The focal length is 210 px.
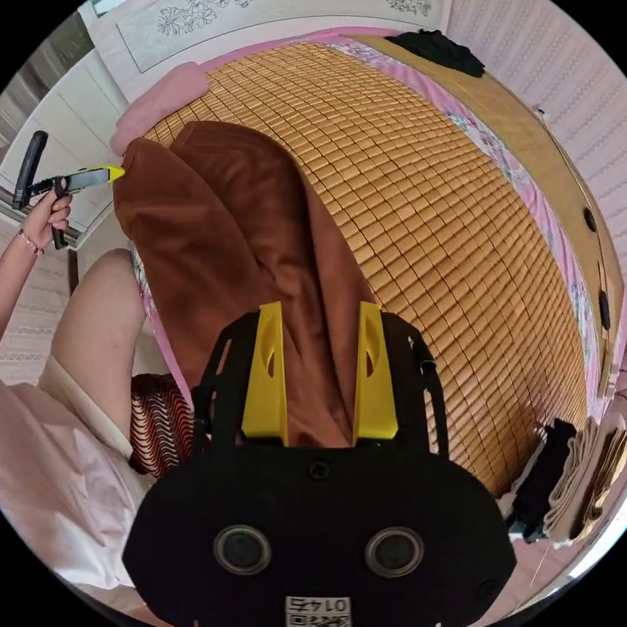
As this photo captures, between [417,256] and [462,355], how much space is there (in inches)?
6.75

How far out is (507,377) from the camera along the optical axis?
0.906ft

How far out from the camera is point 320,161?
0.313 metres

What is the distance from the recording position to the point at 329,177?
0.310 meters

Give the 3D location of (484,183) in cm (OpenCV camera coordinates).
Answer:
(37.1, -28.1, 31.6)

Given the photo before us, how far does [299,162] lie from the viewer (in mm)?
312

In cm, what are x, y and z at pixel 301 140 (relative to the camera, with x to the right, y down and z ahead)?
(-2.6, -32.1, 31.9)

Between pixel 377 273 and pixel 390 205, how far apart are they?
12.3cm

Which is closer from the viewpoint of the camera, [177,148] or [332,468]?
[332,468]

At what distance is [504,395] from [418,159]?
0.477m

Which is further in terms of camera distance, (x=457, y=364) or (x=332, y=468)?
(x=457, y=364)

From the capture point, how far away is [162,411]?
1.180 ft

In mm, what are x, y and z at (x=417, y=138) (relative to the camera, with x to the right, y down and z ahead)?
(217, -370, 325)

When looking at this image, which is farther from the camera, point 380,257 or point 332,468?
point 380,257

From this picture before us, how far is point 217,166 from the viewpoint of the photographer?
0.289 metres

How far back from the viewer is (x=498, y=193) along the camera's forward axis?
313 millimetres

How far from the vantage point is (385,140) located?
320 mm

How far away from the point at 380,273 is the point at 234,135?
0.370 metres

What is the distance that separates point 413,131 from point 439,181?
0.488ft

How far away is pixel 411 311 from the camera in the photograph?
11.44 inches

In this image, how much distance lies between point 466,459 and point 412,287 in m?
0.321
